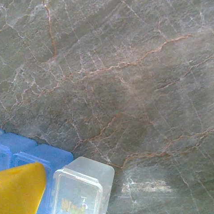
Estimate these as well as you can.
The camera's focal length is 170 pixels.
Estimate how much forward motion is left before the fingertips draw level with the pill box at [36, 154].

Along the tool axis, the pill box at [36, 154] sits beyond the tool tip by 10 mm.

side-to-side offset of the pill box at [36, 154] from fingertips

Lining my fingers up with the pill box at [36, 154] takes a sideways move of 56 mm to the left.

